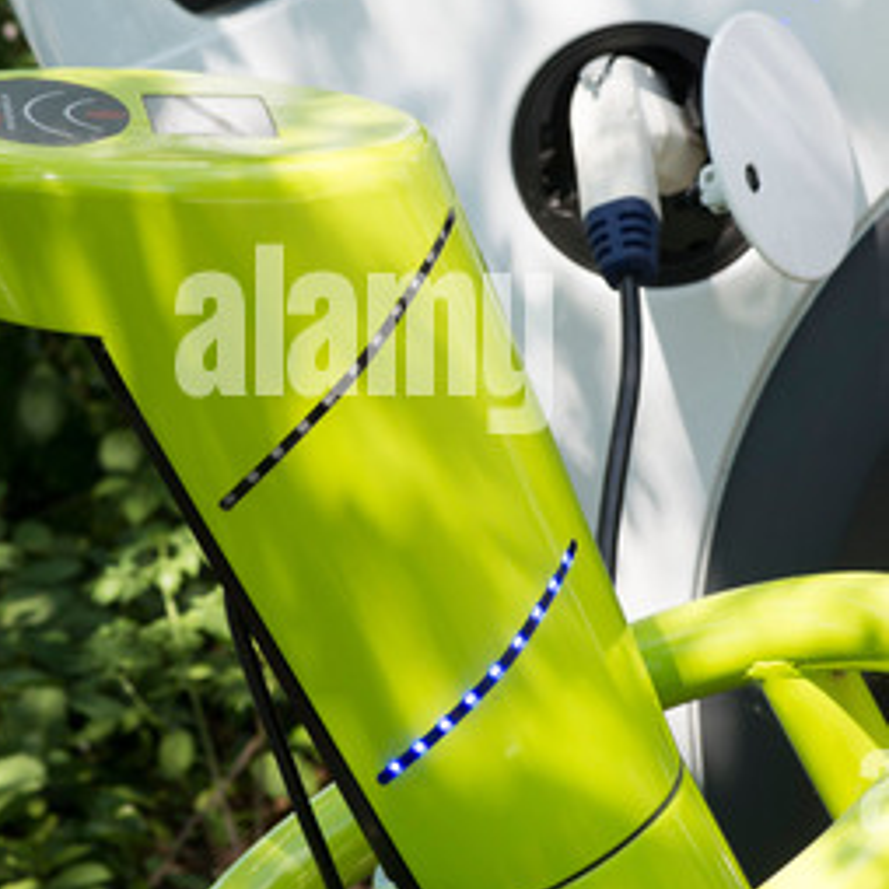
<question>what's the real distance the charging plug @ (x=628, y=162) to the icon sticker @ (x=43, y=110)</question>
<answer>~0.58 metres</answer>
